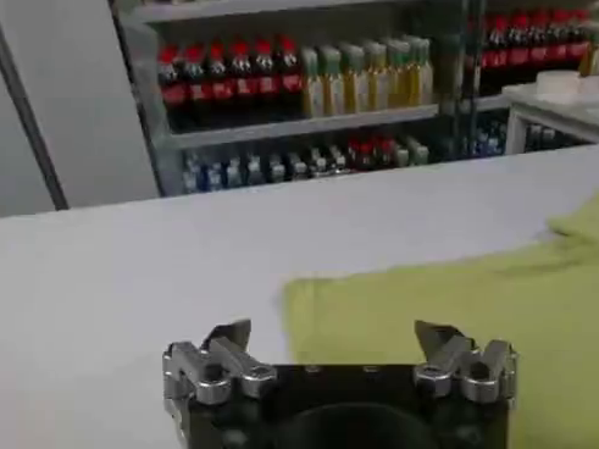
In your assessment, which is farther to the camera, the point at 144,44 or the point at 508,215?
the point at 144,44

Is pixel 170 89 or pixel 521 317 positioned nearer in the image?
pixel 521 317

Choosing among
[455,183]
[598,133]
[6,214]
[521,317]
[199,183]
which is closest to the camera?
[521,317]

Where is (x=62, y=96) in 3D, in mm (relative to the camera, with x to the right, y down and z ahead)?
(-1007, -542, 1736)

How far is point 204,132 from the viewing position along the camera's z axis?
4.133ft

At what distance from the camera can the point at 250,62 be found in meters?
1.241

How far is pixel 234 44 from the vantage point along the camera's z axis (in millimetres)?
1283

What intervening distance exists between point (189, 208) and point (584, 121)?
897 mm

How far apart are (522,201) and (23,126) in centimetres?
197.7

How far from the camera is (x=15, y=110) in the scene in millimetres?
1737

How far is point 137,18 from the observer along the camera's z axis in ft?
3.727

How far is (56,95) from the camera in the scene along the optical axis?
173.2 centimetres

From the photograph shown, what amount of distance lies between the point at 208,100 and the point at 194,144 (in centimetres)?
14.2

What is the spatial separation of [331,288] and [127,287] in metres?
0.207

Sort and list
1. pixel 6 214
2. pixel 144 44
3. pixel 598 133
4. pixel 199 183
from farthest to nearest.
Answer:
pixel 6 214
pixel 199 183
pixel 144 44
pixel 598 133

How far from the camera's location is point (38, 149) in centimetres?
180.4

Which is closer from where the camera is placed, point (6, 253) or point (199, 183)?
point (6, 253)

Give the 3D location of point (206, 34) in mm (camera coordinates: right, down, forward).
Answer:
(-327, -671, 1437)

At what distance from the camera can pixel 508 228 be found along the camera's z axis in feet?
1.439

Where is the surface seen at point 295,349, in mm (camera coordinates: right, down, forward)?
(-3, 95, 305)

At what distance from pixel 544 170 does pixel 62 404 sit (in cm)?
63.4

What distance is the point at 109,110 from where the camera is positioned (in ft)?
5.812

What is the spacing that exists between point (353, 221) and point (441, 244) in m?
0.110
